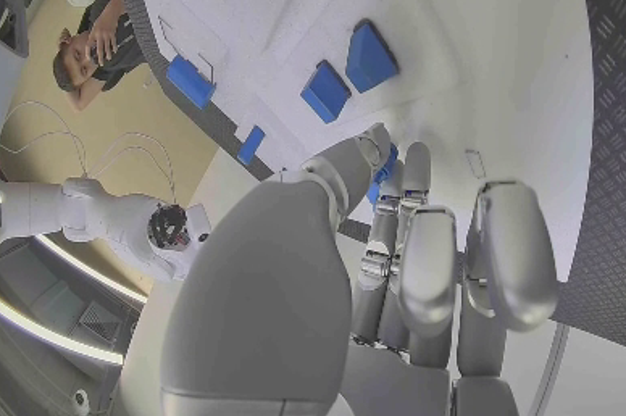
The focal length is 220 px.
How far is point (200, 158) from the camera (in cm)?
144.1
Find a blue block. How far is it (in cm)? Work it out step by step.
Position in the image: (370, 62)
Endpoints: (352, 34), (380, 83)
Size in the image = sqrt((380 - 352)^2 + (83 - 34)^2) = 56 px
Actual size ≈ 2.1 cm
Distance from the camera = focal length * actual size / size in the image = 220 * 2.1 / 56 = 8.2 cm
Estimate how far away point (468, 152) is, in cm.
10.4
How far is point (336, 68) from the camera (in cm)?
10.4
